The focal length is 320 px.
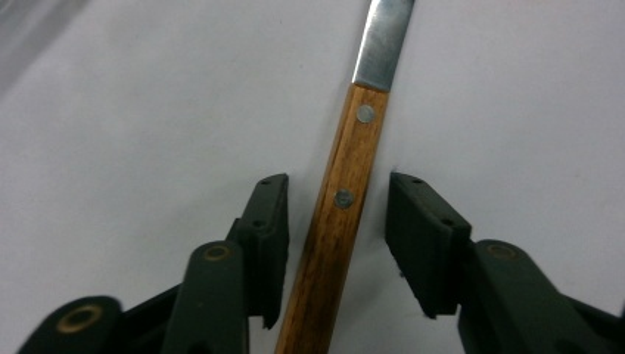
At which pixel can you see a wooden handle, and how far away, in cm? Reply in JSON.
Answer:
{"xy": [341, 213], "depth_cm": 10.2}

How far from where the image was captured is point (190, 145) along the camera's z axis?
110 millimetres

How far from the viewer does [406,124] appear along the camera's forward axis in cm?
11.0

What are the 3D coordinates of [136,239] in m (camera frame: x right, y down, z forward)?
(-0.061, 0.022, 0.110)

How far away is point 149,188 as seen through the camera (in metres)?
0.11

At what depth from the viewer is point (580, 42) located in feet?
0.36

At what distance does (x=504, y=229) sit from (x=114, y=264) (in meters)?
0.14

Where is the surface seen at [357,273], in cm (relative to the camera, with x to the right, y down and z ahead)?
(1.5, 3.3, 10.9)

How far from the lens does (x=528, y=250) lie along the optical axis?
0.358 ft

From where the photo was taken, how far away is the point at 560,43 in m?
0.11

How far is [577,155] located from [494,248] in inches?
2.83

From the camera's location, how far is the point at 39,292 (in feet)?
0.36

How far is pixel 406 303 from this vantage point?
10.9cm

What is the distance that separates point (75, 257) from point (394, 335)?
0.11 meters

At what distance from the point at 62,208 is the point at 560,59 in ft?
0.59
